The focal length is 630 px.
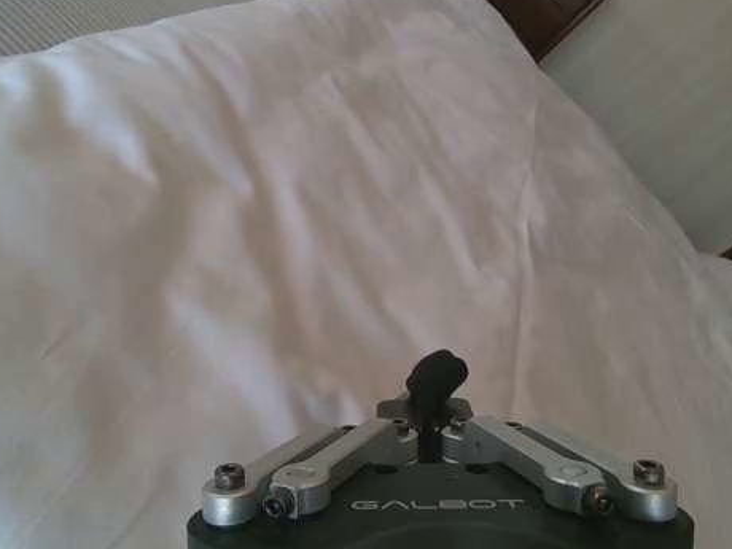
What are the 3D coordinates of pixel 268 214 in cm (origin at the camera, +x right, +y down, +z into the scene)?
(-4.8, -3.0, 31.3)

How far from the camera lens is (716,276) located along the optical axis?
4.596ft

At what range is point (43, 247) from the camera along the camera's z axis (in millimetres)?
205

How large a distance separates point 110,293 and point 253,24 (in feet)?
0.964

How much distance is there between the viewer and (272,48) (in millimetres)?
429

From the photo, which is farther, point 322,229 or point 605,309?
point 605,309

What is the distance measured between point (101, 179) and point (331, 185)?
153 mm

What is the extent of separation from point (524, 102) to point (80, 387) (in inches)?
31.19

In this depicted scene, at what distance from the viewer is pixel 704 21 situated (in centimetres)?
285.2

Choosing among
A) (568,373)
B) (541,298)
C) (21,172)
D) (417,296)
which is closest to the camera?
(21,172)

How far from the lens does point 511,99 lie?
2.700 feet

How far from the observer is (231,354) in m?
0.234

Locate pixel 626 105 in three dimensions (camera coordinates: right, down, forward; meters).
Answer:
(1.312, -0.850, 3.108)

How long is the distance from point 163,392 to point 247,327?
50mm

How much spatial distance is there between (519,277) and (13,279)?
0.342 m

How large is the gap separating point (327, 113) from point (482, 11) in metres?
0.824

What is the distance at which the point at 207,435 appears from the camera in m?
0.208

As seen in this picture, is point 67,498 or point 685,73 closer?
point 67,498

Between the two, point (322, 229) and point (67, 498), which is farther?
point (322, 229)

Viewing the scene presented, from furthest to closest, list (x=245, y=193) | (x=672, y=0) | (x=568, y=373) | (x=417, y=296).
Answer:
(x=672, y=0) > (x=568, y=373) > (x=417, y=296) > (x=245, y=193)

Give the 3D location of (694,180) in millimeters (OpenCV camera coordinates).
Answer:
(1713, -489, 3203)

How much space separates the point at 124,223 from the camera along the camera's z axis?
239 millimetres

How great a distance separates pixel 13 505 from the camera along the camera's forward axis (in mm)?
160
